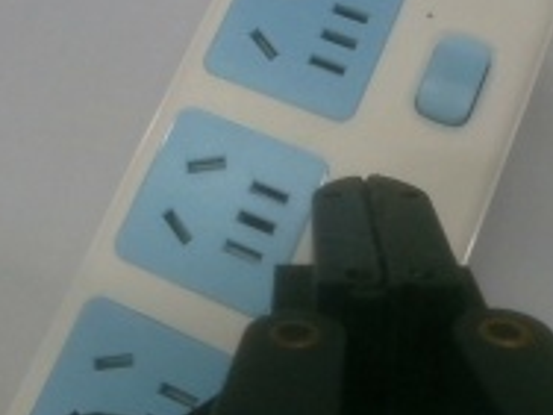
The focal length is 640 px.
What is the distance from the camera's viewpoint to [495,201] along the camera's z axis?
153 mm

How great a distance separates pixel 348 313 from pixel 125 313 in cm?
6.3

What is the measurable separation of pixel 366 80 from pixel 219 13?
0.117 ft

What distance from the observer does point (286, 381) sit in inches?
2.50

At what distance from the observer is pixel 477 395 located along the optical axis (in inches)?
2.48

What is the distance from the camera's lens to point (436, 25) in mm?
129

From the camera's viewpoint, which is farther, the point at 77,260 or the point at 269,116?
the point at 77,260

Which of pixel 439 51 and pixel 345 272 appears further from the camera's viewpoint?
pixel 439 51

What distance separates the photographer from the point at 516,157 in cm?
15.5

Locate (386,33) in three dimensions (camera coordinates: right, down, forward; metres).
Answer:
(0.023, -0.036, 0.130)

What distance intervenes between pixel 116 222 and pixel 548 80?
0.110 m

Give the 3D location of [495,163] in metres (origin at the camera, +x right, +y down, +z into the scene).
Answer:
(0.043, -0.009, 0.123)

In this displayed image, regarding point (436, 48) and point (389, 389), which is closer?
point (389, 389)

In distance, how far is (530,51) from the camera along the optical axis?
0.415 feet

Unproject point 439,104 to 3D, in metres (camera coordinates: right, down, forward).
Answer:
(0.033, -0.021, 0.125)

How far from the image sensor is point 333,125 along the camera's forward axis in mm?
128

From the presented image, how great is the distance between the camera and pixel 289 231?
12.5cm

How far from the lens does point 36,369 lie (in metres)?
0.127

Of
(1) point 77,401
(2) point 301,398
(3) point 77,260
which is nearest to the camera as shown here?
(2) point 301,398

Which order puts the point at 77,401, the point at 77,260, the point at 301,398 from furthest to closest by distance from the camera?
the point at 77,260 → the point at 77,401 → the point at 301,398

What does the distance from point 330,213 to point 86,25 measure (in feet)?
0.362
